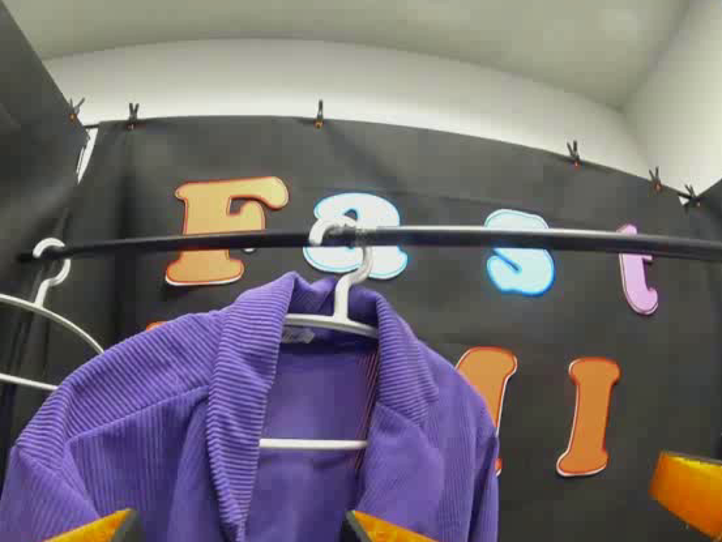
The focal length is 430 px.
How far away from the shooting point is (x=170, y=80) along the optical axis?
6.464 ft

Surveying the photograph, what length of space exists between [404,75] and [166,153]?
155.3 cm

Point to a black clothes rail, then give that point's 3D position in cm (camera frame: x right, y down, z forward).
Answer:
(460, 237), at (7.9, -3.1, 32.4)

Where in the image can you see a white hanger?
[341, 299]

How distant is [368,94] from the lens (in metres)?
1.97

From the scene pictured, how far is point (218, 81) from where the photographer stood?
196.9 centimetres

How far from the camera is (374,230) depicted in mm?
331

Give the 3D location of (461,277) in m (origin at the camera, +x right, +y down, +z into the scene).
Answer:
(0.218, 0.012, 0.883)

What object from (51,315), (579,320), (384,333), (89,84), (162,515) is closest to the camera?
(162,515)

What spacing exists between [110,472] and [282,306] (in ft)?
0.52

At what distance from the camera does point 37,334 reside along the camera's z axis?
0.75 metres

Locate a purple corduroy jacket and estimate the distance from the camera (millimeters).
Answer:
(199, 456), 197 millimeters

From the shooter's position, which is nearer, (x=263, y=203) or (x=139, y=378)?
(x=139, y=378)

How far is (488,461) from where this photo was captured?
35.3 centimetres

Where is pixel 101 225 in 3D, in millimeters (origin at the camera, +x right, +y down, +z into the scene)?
(-669, -156, 939)

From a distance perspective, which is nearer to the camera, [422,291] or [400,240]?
[400,240]

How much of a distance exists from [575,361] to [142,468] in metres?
0.87

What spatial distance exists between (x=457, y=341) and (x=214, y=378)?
0.67 metres

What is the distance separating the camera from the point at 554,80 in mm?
2231

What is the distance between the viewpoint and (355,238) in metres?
0.33
